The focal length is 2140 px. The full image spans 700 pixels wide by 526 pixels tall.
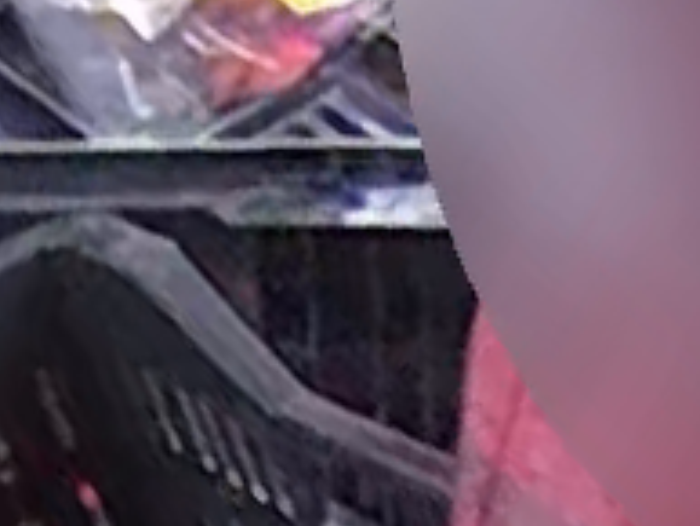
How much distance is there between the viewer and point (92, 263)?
552mm

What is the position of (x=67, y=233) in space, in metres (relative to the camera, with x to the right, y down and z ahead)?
(-0.074, -0.008, 0.560)

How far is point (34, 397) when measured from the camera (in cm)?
55.5

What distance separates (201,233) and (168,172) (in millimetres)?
22

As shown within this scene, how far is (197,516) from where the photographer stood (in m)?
0.590

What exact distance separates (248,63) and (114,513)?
133mm

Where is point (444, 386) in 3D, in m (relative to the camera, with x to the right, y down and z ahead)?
(0.028, 0.037, 0.636)

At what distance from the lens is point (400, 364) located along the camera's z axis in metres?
0.632

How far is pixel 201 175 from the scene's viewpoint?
597mm

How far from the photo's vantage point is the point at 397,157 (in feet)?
1.964

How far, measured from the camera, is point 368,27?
0.622 m

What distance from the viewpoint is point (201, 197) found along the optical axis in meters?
0.590

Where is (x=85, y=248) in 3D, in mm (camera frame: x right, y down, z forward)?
(-68, -4, 550)

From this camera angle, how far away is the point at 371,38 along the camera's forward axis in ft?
2.063
